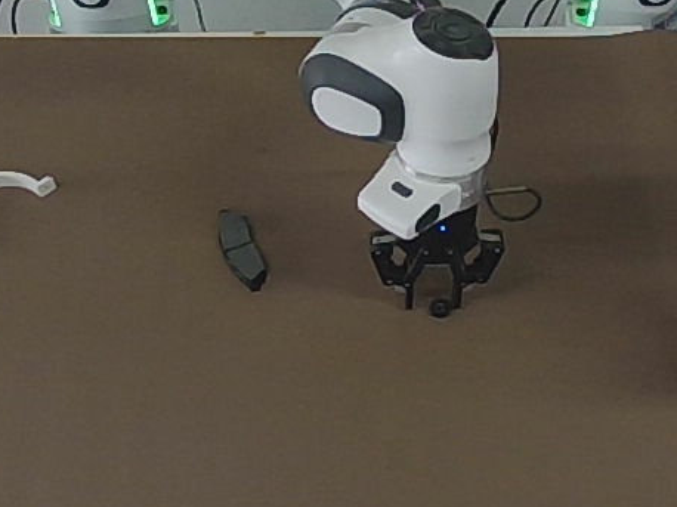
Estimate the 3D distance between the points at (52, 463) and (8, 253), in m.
0.262
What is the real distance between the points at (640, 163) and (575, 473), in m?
0.414
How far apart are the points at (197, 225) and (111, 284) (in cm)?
11.7
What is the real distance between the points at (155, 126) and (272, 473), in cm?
47.9
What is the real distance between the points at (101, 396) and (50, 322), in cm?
11.0
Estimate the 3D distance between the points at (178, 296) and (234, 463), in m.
0.205
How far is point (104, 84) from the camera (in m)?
1.177
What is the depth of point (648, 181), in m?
1.106
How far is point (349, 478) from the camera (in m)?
0.884
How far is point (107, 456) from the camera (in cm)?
89.3
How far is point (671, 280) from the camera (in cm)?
102.2
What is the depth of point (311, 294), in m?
1.002
